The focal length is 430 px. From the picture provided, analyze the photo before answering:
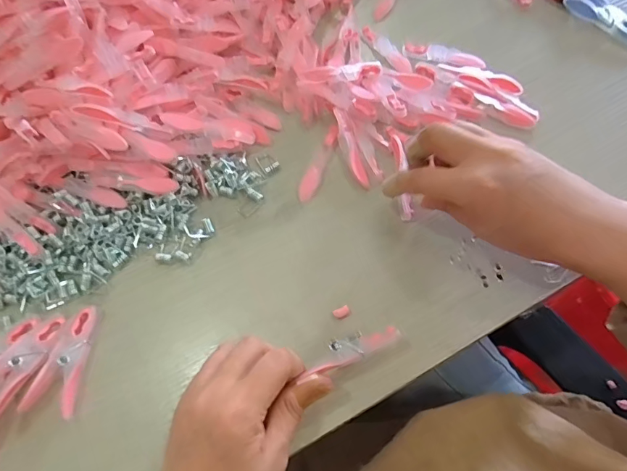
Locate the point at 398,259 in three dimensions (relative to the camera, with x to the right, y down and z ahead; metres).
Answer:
(0.064, 0.018, 0.324)

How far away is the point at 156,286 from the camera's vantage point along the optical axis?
34.0 cm

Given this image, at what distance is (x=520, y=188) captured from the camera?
25.4 centimetres

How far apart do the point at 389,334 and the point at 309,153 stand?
0.177 meters

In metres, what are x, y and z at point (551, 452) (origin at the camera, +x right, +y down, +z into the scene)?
(0.142, 0.129, 0.257)

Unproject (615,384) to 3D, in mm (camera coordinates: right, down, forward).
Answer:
(256, 127, 366)

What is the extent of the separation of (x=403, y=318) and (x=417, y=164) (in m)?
0.111

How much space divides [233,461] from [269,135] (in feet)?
0.888

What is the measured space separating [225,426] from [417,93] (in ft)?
1.014

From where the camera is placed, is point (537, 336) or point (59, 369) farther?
point (537, 336)

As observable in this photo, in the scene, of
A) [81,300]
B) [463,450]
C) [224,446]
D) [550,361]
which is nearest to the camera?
[224,446]

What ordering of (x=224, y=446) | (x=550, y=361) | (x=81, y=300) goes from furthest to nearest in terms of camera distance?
(x=550, y=361)
(x=81, y=300)
(x=224, y=446)

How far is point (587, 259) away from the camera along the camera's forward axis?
0.825 feet

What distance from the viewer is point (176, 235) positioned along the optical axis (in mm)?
356

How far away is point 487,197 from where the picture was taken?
26.0 centimetres

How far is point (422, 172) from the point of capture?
0.290 meters

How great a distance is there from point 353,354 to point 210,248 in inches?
5.79

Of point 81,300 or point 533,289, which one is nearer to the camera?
point 533,289

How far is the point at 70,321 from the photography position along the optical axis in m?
0.328

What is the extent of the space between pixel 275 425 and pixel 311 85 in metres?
0.284

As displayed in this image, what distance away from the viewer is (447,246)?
0.325 meters

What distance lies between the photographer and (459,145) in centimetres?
27.2

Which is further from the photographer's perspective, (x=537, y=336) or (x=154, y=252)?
(x=537, y=336)
